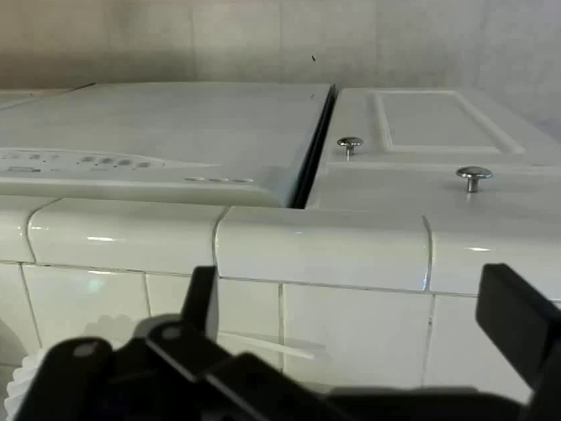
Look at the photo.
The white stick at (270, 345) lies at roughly 398 mm from the camera.
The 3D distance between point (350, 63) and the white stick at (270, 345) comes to 966 mm.
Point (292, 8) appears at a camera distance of 1195 mm.
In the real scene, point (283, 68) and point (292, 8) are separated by 140 mm, point to point.
